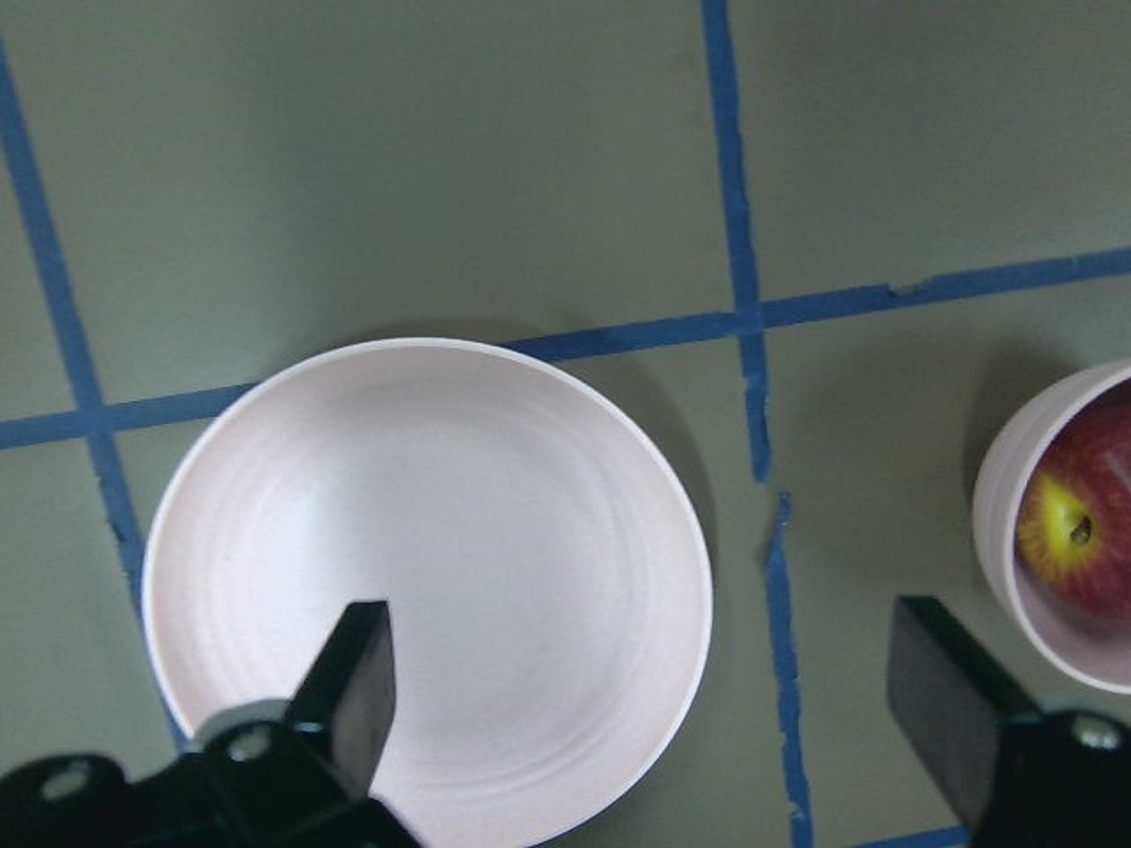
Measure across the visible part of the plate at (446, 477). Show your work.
True size: about 19.7 cm
Opposite edges: (183, 463), (691, 698)
Size in pixels = sqrt((691 - 183)^2 + (698 - 463)^2) = 560 px
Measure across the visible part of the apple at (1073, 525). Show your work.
True size: about 6.8 cm
Opposite edges: (1073, 419), (1073, 603)
Size in pixels = 603 - 419 = 184 px
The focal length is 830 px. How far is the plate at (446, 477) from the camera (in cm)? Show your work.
Depth = focal length * true size / size in pixels = 830 * 19.7 / 560 = 29.2 cm
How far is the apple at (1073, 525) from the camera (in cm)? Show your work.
Depth = focal length * true size / size in pixels = 830 * 6.8 / 184 = 30.7 cm
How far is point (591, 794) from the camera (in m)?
0.313
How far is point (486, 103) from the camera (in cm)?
28.6
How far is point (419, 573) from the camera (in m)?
0.313
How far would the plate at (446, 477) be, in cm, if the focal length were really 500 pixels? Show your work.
Depth = focal length * true size / size in pixels = 500 * 19.7 / 560 = 17.6 cm
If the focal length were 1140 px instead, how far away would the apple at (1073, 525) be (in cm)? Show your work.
Depth = focal length * true size / size in pixels = 1140 * 6.8 / 184 = 42.1 cm
